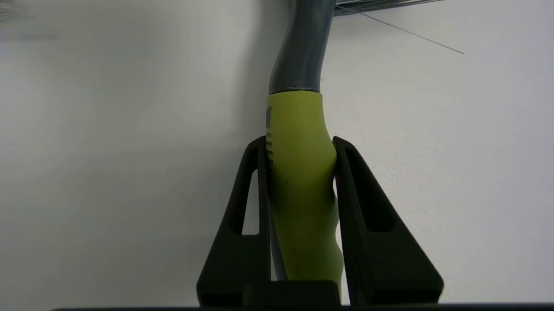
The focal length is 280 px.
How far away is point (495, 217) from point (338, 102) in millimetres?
117

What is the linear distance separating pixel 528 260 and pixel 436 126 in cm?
10.2

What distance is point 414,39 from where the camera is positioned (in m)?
0.150

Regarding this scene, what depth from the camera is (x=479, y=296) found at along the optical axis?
16.2 cm

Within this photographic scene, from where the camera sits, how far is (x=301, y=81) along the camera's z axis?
0.104 metres

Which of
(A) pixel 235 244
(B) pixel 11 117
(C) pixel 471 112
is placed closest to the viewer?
(A) pixel 235 244

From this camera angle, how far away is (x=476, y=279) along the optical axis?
161 millimetres

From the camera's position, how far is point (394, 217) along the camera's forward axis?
81 millimetres

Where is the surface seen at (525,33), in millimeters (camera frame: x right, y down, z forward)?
(142, -74, 162)

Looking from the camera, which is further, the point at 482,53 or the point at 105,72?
the point at 482,53

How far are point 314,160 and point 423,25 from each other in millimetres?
111

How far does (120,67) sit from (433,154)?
164 millimetres

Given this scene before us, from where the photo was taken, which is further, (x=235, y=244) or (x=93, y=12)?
(x=93, y=12)

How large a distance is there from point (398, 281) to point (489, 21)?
17.0 centimetres

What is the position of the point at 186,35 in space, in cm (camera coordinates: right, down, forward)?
(-4.4, -5.8, 13.0)

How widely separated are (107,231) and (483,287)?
206 millimetres

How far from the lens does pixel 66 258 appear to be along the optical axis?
0.124 m

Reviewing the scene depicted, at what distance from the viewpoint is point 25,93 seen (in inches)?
4.74

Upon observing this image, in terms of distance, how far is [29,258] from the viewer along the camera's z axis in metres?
0.122

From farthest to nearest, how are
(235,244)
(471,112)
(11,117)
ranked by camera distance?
1. (471,112)
2. (11,117)
3. (235,244)

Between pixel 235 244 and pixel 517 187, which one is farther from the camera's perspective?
pixel 517 187

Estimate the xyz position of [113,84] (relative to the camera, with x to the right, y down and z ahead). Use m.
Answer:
(-0.076, -0.034, 0.126)

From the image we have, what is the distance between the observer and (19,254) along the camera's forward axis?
121 millimetres
